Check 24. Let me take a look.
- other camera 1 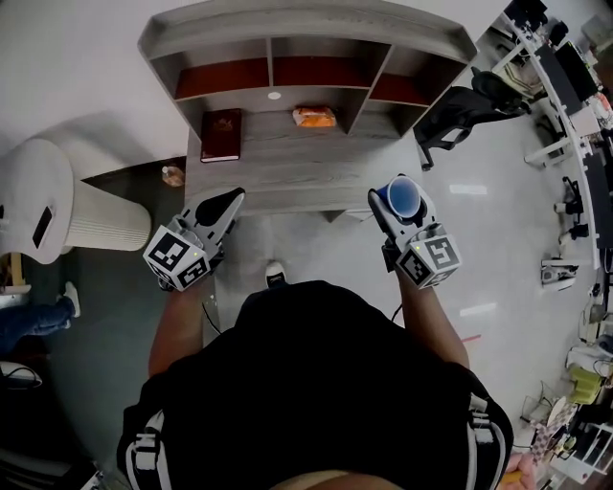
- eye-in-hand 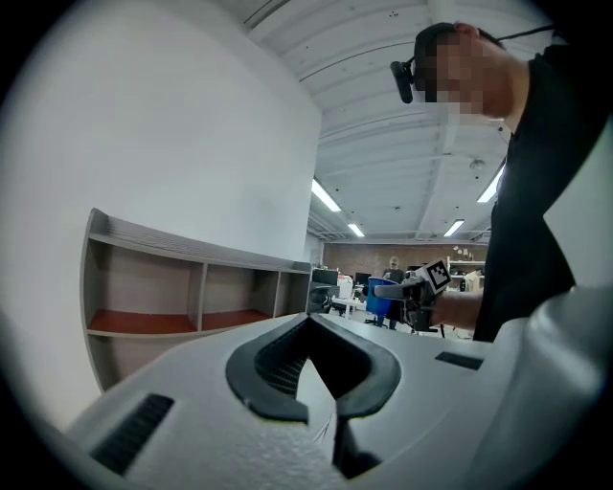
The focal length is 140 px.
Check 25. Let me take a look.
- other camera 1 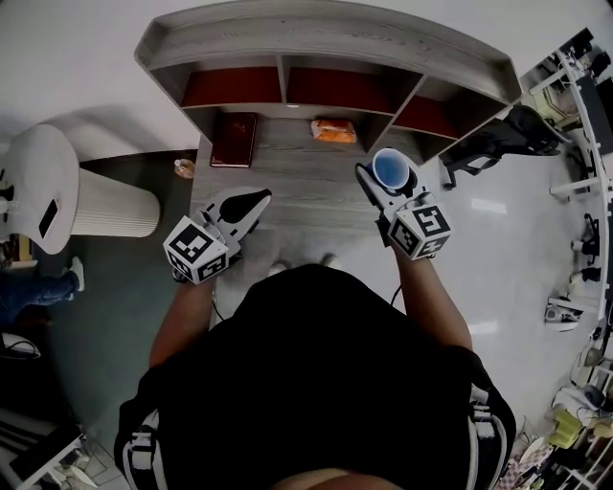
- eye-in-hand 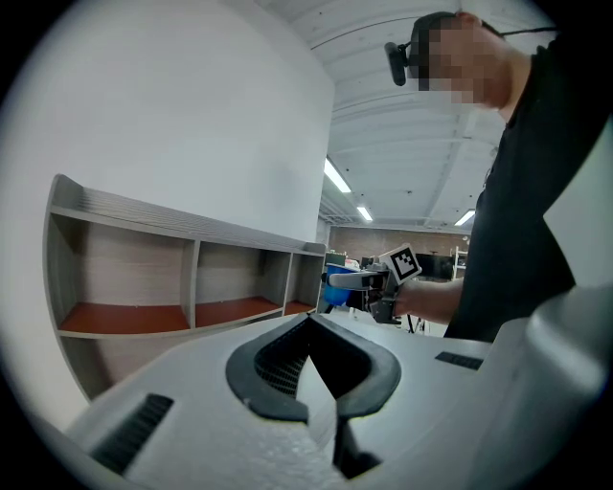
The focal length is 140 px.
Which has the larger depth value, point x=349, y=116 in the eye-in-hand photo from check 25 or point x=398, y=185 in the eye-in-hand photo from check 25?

point x=398, y=185 in the eye-in-hand photo from check 25

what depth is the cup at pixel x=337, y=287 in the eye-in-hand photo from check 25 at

0.9 ft

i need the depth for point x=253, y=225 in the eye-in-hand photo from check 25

1.7 ft

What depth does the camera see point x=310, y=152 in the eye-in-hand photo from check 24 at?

3.6 ft

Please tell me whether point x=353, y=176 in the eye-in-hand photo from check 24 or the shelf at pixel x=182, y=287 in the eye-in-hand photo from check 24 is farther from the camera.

point x=353, y=176 in the eye-in-hand photo from check 24

